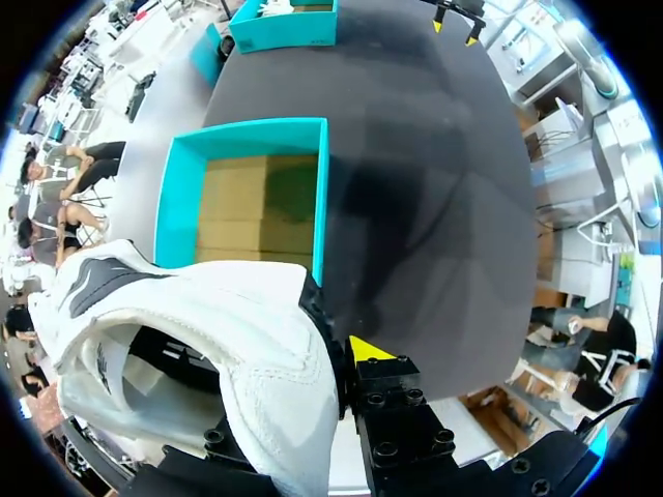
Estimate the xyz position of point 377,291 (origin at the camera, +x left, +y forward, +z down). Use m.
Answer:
(-0.099, 0.444, 0.079)

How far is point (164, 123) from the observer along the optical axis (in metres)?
0.898

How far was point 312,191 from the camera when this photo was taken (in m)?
0.432

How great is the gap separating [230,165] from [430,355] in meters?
0.645

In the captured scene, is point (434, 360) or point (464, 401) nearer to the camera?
point (434, 360)

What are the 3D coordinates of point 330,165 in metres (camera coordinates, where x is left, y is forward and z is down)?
(-0.002, 0.438, -0.187)

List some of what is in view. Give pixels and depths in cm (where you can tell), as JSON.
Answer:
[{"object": "white leather shoe", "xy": [206, 321]}, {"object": "open teal cardboard shoebox", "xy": [243, 140], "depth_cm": 34.9}]

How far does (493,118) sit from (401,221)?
498 mm

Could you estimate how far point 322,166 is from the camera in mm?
304

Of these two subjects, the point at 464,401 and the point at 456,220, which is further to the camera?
the point at 464,401

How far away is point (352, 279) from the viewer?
443 millimetres

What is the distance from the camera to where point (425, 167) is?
17.30 inches

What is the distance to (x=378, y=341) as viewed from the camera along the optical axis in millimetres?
447

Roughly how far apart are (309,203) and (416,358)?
429 mm

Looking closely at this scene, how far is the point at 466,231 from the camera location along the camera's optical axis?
0.442 meters

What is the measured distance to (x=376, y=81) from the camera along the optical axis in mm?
434

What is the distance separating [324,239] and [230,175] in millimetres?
256
